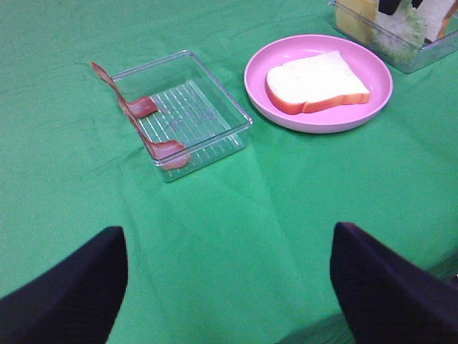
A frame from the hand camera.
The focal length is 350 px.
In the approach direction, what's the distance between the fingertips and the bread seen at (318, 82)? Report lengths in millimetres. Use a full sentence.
Counting only the direction the gripper points, the bread seen at (318, 82) is ahead of the jaw tips by 416 mm.
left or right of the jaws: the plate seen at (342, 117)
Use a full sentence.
With respect to the fingers, the plate seen at (342, 117) is located on the right.
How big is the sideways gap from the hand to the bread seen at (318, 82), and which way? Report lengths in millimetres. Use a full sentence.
The lateral offset of the bread seen at (318, 82) from the gripper fingertips is 139 mm to the right.
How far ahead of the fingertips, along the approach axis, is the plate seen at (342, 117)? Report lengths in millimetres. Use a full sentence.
In the pointing direction, the distance still to close between the jaws and the plate seen at (342, 117) is 380 mm.
